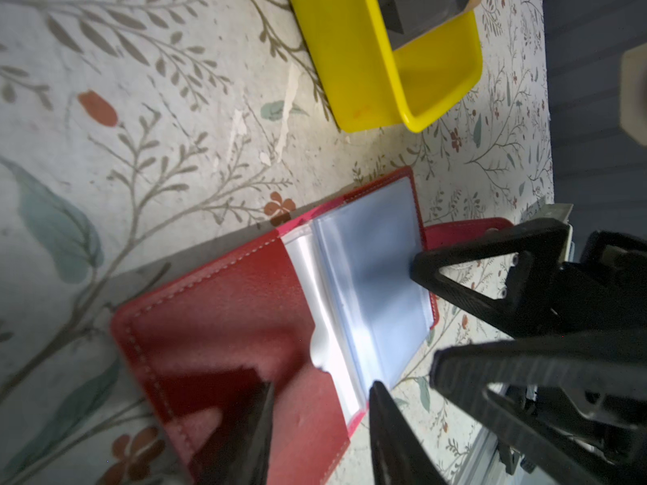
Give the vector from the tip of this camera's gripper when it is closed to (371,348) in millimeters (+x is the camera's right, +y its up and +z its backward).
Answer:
(27, -1, -49)

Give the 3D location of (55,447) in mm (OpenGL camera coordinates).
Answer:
(-69, -49, -69)

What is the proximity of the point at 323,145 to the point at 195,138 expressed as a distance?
0.058 meters

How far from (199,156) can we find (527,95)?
0.445 m

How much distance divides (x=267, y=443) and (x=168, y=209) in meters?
0.076

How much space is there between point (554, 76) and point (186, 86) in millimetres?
626

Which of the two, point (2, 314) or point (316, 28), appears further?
point (316, 28)

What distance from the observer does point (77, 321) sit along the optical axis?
7.1cm

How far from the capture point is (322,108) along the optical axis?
0.129 meters

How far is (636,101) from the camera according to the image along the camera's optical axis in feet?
0.326

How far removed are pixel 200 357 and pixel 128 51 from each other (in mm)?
89

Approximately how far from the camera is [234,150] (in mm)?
100

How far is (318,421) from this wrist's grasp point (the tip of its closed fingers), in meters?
0.033

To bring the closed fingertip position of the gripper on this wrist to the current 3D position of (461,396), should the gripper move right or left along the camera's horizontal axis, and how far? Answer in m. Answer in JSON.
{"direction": "right", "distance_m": 0.047}

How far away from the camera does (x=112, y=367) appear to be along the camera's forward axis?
7.6cm

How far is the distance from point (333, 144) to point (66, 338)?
0.387ft

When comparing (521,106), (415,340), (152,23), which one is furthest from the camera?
(521,106)

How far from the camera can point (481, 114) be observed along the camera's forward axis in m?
0.260

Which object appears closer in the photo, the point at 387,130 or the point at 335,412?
the point at 335,412

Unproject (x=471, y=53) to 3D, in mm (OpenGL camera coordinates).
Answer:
(80, 96, -149)

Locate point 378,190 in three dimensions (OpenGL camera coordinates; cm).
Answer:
(2.9, 2.6, -14.7)

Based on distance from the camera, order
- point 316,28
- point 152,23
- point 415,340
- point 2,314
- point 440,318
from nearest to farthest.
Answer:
point 2,314, point 152,23, point 316,28, point 415,340, point 440,318

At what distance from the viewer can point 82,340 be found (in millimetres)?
72

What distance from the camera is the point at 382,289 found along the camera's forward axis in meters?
0.148

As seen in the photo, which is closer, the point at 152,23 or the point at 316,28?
the point at 152,23

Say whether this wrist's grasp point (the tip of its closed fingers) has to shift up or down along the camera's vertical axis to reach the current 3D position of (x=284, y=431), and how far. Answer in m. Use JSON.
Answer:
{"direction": "down", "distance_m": 0.018}

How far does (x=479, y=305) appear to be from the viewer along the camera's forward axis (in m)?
0.161
